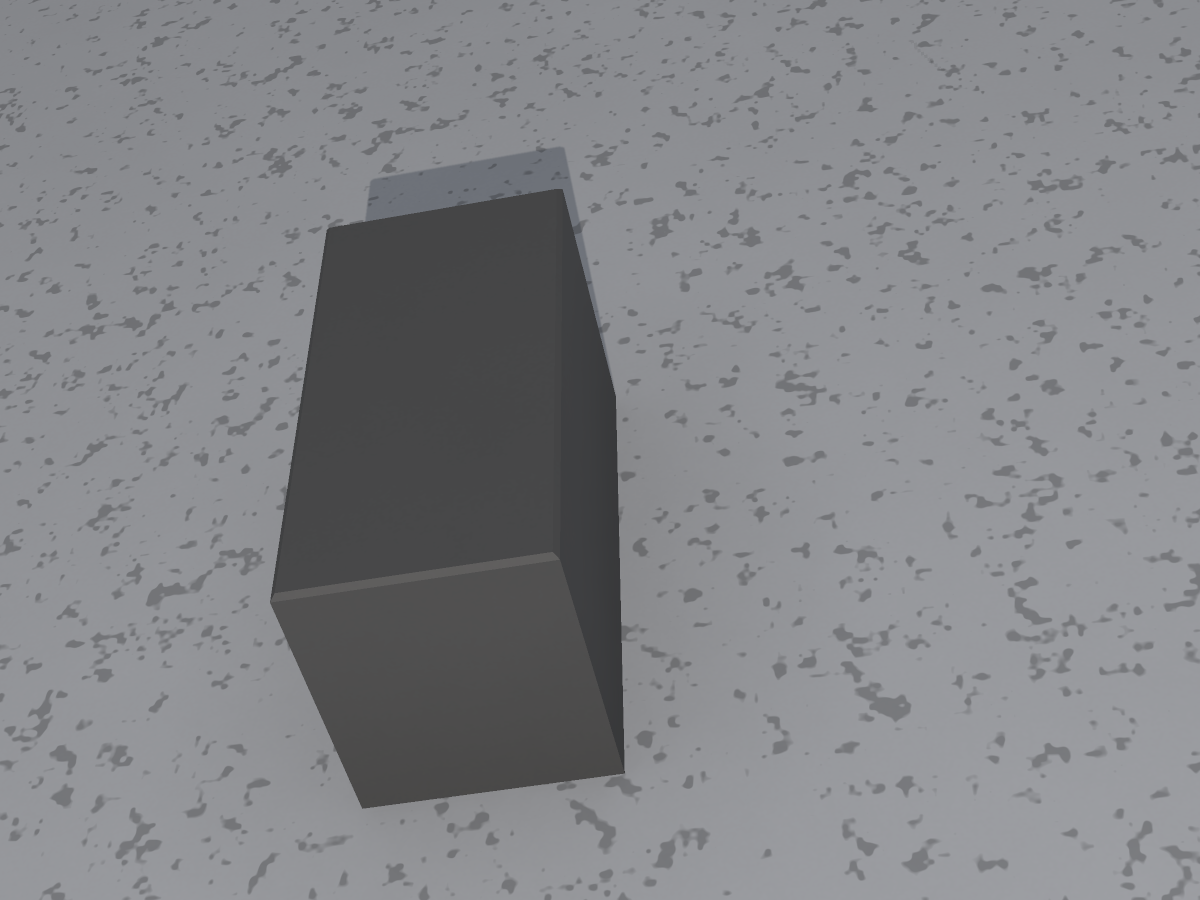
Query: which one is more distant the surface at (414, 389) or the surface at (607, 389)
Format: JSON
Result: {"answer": "surface at (607, 389)"}
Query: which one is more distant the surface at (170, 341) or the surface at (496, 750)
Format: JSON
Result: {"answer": "surface at (170, 341)"}
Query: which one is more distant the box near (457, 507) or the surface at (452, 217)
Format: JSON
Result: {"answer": "surface at (452, 217)"}
